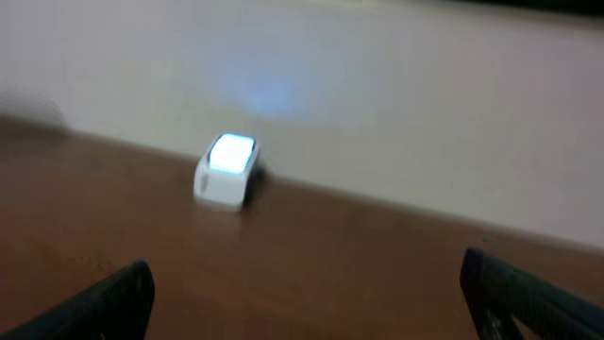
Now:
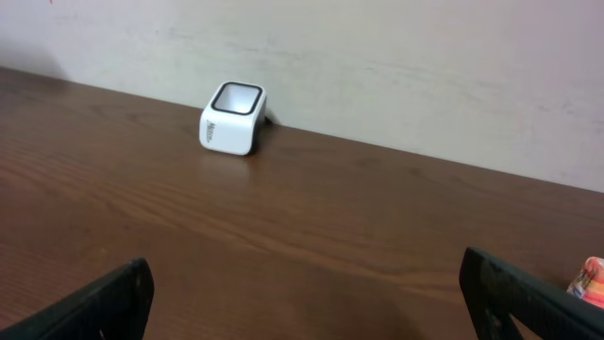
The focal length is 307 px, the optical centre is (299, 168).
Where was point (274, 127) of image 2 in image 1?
[266, 176]
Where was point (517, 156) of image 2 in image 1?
[501, 209]
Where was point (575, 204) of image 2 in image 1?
[559, 258]
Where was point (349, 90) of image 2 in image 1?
[339, 144]
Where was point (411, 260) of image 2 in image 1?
[398, 319]
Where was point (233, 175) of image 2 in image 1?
[225, 228]
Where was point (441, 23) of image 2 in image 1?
[422, 87]
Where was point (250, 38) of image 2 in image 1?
[246, 95]
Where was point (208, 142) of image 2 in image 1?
[201, 193]
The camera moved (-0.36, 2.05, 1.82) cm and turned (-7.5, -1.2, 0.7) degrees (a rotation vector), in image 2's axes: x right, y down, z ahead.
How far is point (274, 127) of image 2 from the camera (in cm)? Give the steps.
In image 1: (266, 176)
Lens distortion: small
With the camera's turn undone = (266, 176) rotated by (7.5, 1.2, -0.7) degrees = (272, 136)
Disparity in y = 136 - 127 = 9 px, too small to triangulate
Depth ≈ 61.5 cm
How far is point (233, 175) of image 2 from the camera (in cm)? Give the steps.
In image 1: (225, 228)
Lens distortion: small
With the camera's turn undone = (225, 228) rotated by (7.5, 1.2, -0.7) degrees = (233, 188)
Disparity in y = 188 - 175 = 13 px
Pixels from centre = 188 - 168 = 20 px
Depth = (focal length × move down - pixels from centre × move ahead) / disparity = (307 × 2.05 - 20 × 1.82) / 13 = (629.35 - 36.4) / 13 = 592.95 / 13 = 45.6 cm
